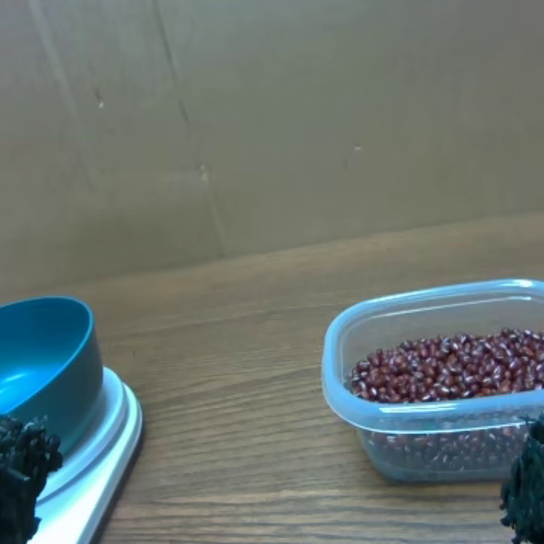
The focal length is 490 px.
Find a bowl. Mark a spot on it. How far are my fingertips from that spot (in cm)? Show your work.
Where the fingertips would meet: pixel (284, 449), depth ~ 9.5 cm
Bowl: pixel (449, 440), depth ~ 25.1 cm
Forward = object depth - fingertip depth = 25.1 - 9.5 = 15.6 cm
Right of the fingertips ~ 8.4 cm
Down from the fingertips ~ 5.3 cm
Distance = sqrt(forward**2 + right**2 + down**2) = sqrt(15.6**2 + 8.4**2 + 5.3**2) = 18.5 cm
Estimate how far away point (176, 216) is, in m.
0.634
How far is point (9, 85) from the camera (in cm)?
57.9
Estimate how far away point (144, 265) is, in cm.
66.6
